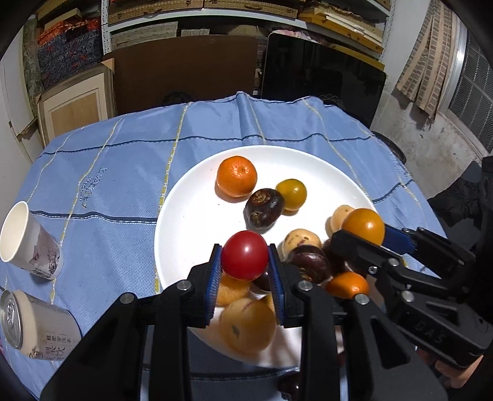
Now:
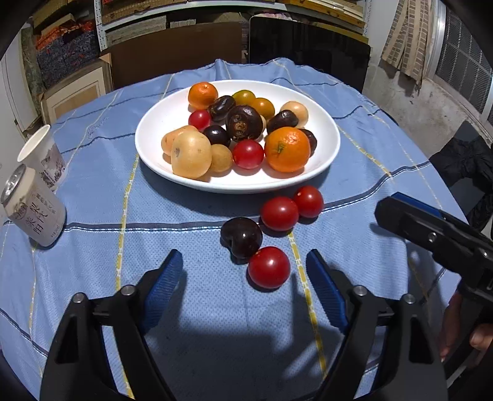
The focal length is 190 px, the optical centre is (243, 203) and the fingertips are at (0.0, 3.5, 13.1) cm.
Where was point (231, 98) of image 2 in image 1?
[280, 199]
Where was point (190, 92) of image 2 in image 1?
[221, 171]
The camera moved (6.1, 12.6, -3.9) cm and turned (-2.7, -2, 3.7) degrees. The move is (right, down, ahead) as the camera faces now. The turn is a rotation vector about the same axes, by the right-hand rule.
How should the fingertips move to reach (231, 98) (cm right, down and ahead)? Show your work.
Same point in image 1: (280, 199)
Lens distortion: too large to triangulate
Depth ≈ 23.0 cm
Right of the camera ≈ -1.6 cm
Down from the camera ≈ -14.2 cm
From the fingertips = (right, down, depth) - fingertips = (-1.6, -14.2, 23.0) - (0.0, 3.5, 13.1) = (-1.6, -17.7, 9.9) cm
Between the fingers? no
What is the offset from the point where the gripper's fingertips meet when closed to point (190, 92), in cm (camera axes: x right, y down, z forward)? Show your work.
Same point in image 1: (221, 171)
Lens distortion: too large to triangulate
Depth ≈ 24.3 cm
Right of the camera ≈ -8.0 cm
Down from the camera ≈ -16.7 cm
From the fingertips = (right, down, depth) - fingertips = (-8.0, -16.7, 24.3) - (0.0, 3.5, 13.1) = (-8.0, -20.2, 11.2) cm
Between the fingers? no
